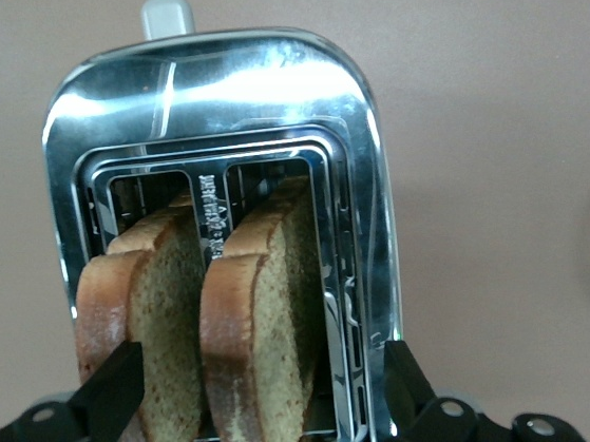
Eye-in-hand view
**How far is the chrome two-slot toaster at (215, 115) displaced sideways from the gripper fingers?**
left 0.020 m

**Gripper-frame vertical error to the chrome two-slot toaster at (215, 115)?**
up 0.093 m

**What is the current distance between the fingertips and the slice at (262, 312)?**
0.023 m

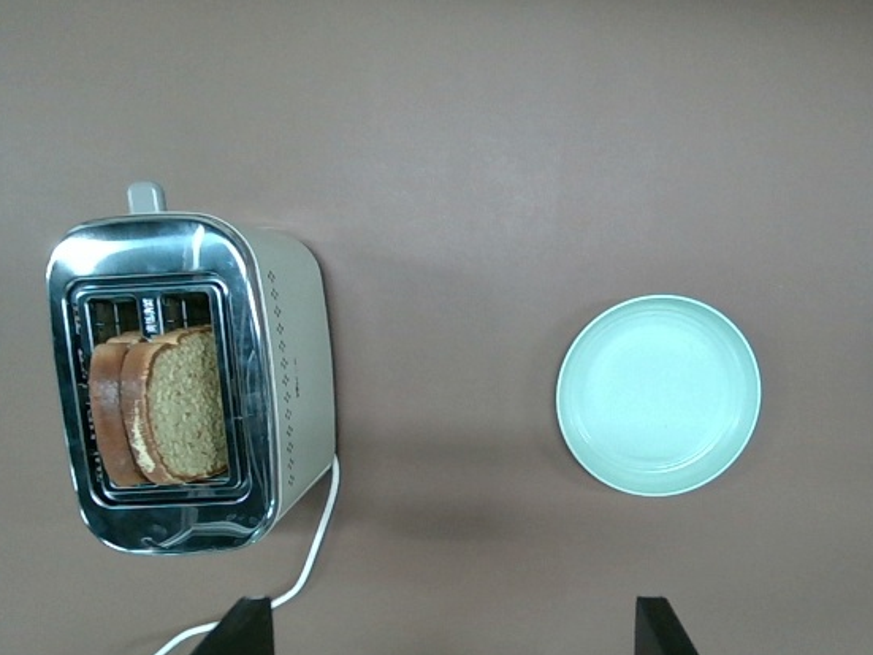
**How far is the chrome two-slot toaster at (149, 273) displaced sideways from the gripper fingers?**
left 0.230 m

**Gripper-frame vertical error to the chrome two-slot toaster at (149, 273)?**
up 0.109 m

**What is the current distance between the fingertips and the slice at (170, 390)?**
0.329 m

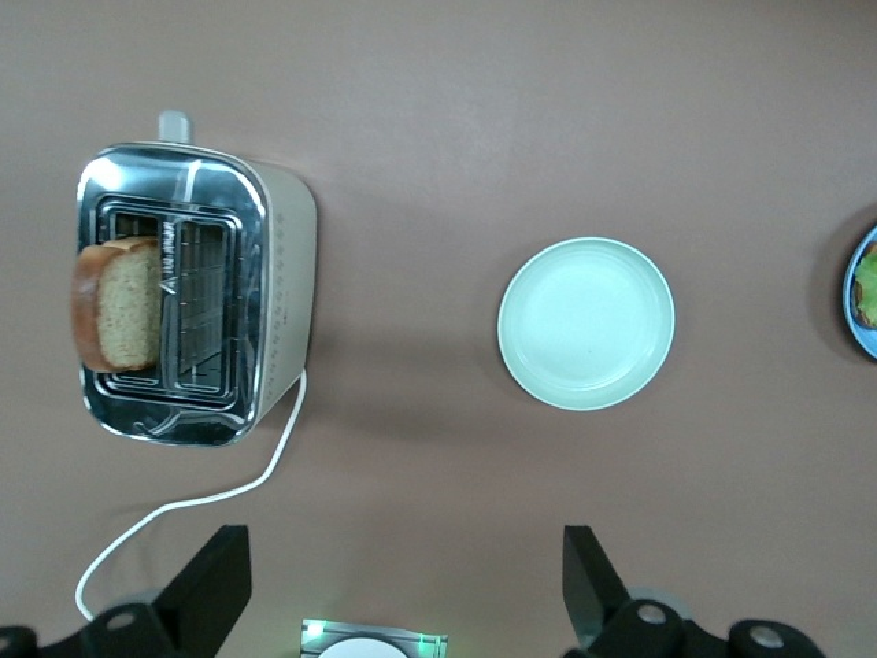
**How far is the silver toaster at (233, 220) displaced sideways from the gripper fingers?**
left 0.155 m

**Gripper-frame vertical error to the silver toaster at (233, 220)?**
up 0.130 m

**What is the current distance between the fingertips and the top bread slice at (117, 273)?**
0.352 m

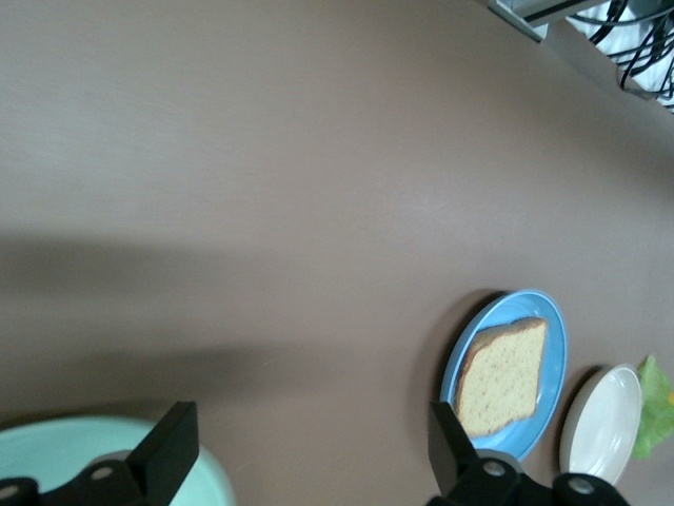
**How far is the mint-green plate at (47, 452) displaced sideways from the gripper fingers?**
left 0.149 m

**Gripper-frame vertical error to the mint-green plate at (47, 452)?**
down 0.049 m

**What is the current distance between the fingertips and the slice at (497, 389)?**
0.313 m

